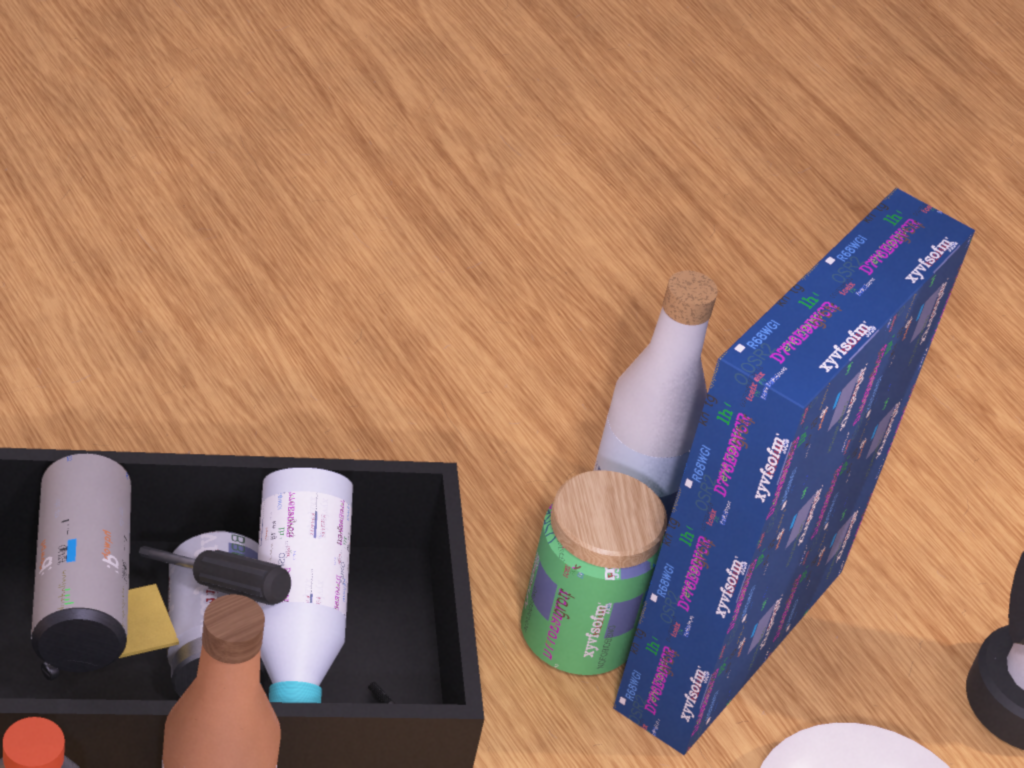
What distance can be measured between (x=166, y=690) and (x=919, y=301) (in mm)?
501

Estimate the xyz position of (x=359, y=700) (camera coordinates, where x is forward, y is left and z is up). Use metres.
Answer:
(1.346, 0.093, -0.193)

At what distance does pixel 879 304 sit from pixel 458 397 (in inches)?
16.36

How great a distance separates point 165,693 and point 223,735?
21.9cm

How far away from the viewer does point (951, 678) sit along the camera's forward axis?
1435 mm

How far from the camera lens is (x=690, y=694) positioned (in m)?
1.322

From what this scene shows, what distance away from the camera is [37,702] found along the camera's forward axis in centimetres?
122.2

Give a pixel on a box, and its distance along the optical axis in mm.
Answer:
(787, 464), 1181 mm

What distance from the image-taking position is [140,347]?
1538 millimetres

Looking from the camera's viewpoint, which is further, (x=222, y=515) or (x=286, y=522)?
(x=222, y=515)

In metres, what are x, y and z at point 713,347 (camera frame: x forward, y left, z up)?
(1.628, -0.148, 0.027)

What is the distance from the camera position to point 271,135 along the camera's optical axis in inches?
67.96

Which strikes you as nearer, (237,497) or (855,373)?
(855,373)

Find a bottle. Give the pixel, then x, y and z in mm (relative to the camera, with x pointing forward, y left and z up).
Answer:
[662,393], at (1348, -92, -6)

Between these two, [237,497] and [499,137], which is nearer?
[237,497]

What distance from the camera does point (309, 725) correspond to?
4.097 ft

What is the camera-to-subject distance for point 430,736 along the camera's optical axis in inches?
49.89

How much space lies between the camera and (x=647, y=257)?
169.0 centimetres

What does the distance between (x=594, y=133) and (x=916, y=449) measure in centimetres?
39.4
